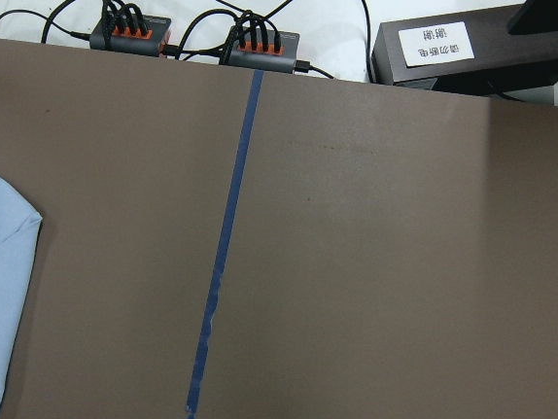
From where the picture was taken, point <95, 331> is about 42.6 centimetres away.
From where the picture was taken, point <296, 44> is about 58.1 centimetres away.
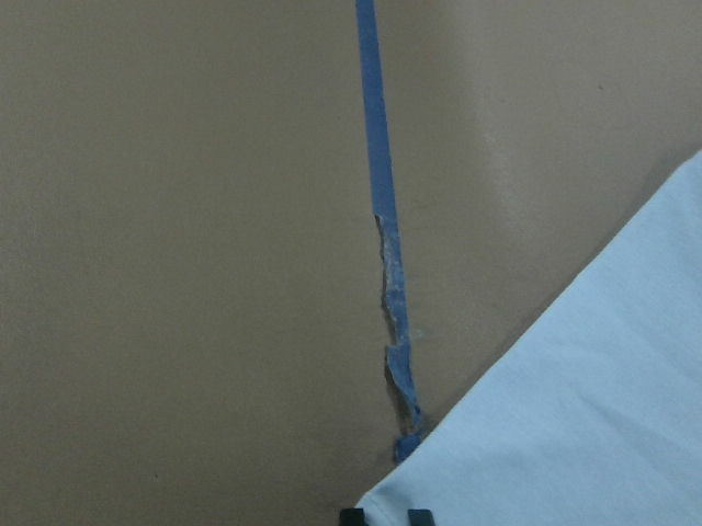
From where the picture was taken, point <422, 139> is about 23.7 centimetres away.
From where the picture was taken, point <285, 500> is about 16.0 centimetres away.
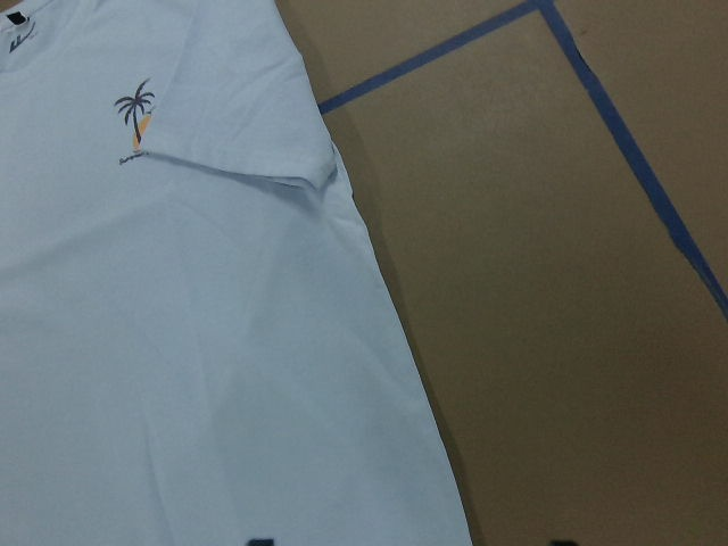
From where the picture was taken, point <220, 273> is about 37.9 centimetres away.
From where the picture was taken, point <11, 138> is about 47.4 centimetres away.
